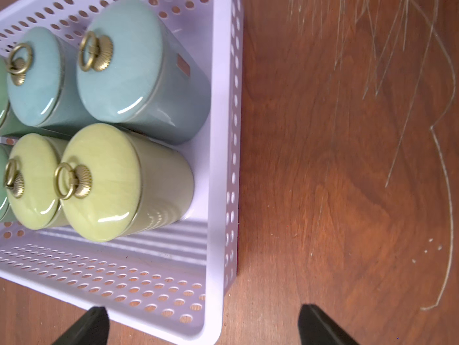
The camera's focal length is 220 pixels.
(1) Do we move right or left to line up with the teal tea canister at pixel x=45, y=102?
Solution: Left.
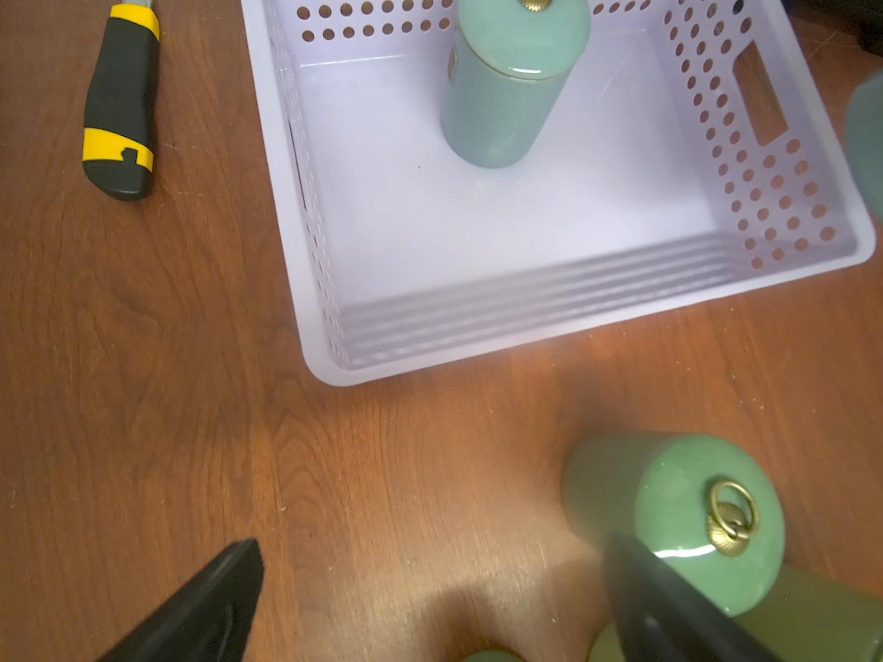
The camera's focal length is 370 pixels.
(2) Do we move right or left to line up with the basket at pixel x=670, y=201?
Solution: Right.
